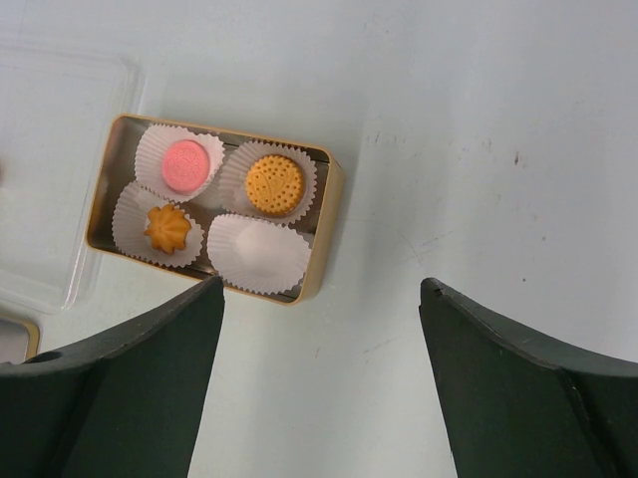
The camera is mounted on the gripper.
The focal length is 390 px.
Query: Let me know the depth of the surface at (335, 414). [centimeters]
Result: Somewhere near 30.6 cm.
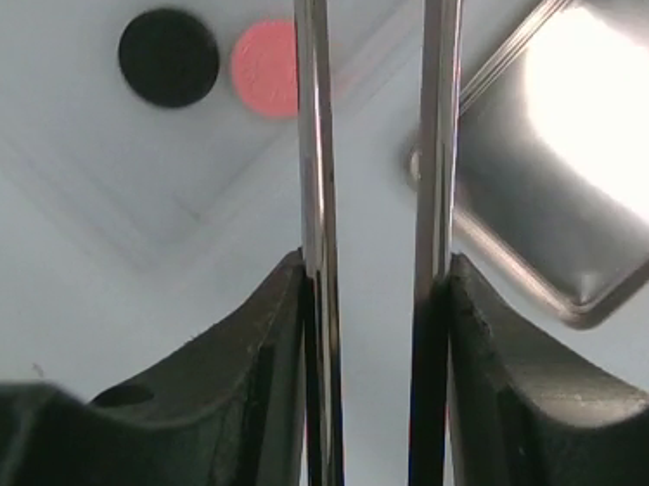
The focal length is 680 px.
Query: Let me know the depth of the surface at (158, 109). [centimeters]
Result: Somewhere near 33.4 cm.
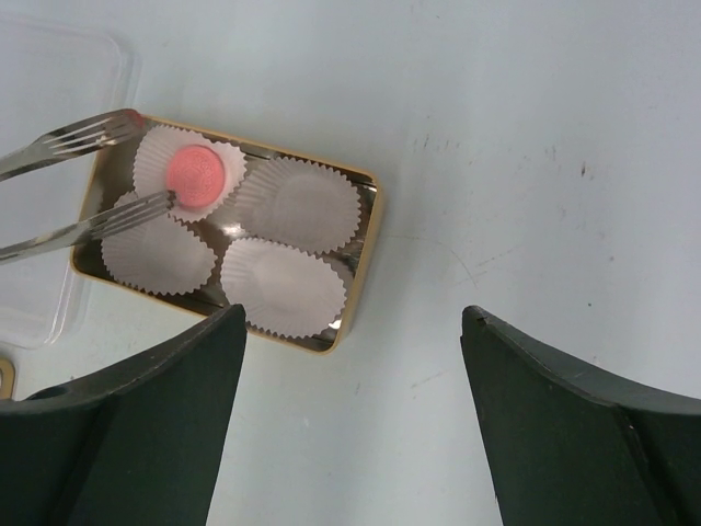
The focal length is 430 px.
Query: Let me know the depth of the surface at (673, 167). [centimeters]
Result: Somewhere near 27.3 cm.
